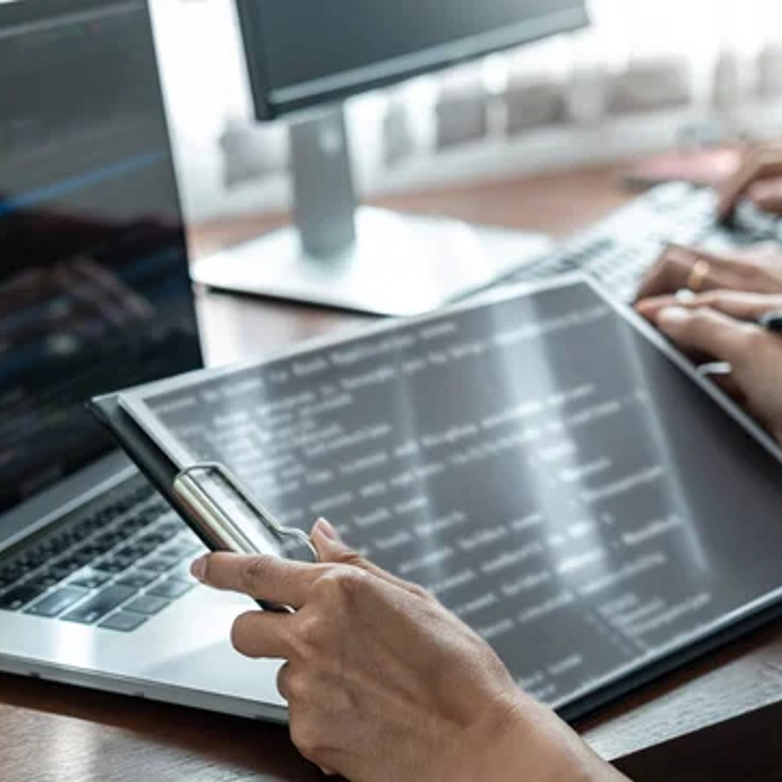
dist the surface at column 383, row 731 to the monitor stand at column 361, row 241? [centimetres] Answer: 61.1 cm.
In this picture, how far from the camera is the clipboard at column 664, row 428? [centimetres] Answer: 127.5 cm.
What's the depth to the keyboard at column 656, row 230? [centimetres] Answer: 163.2 cm.
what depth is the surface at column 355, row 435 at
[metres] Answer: 1.221 m.
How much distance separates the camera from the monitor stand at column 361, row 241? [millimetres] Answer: 1653 mm.
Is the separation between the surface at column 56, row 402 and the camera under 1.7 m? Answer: Yes.
